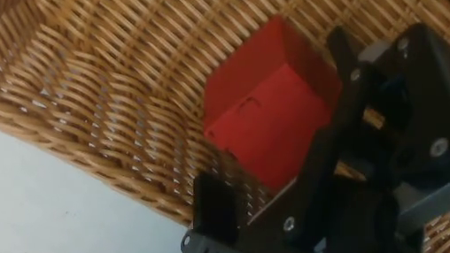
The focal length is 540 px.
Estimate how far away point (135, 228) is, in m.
0.369
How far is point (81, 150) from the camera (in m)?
0.245
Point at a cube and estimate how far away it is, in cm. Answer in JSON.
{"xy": [271, 115], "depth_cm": 23.0}
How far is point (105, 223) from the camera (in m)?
0.365
